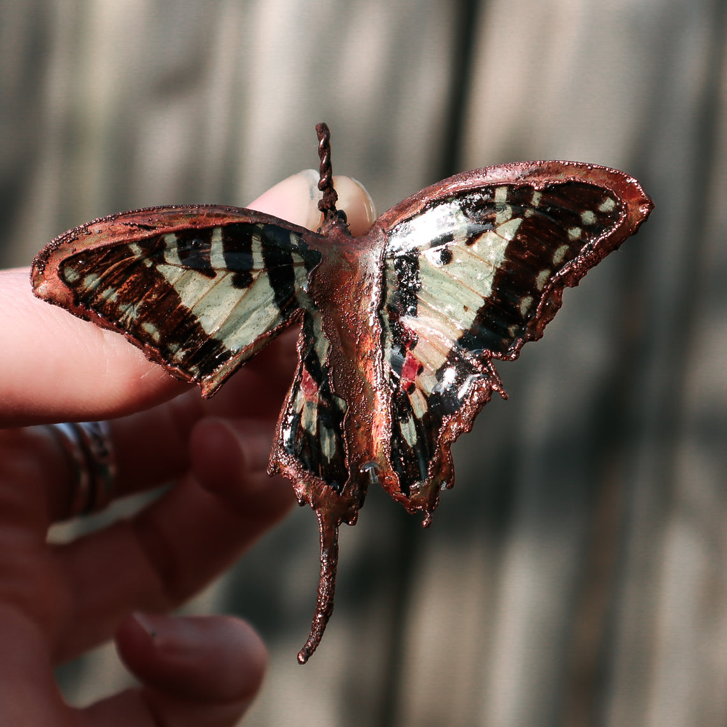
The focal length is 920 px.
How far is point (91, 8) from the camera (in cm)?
16.4
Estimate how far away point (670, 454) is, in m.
0.177
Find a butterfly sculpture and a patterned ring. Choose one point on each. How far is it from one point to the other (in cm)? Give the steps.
Butterfly sculpture: pixel (354, 316), depth ≈ 10.0 cm
Patterned ring: pixel (88, 464), depth ≈ 14.0 cm
Offset in the image plane ≈ 4.6 cm
Depth offset = 14.0 - 10.0 = 4.0 cm
Distance = √(offset in the image plane² + depth offset²) = √(4.6² + 4.0²) = 6.1 cm
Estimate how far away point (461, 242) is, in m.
0.099
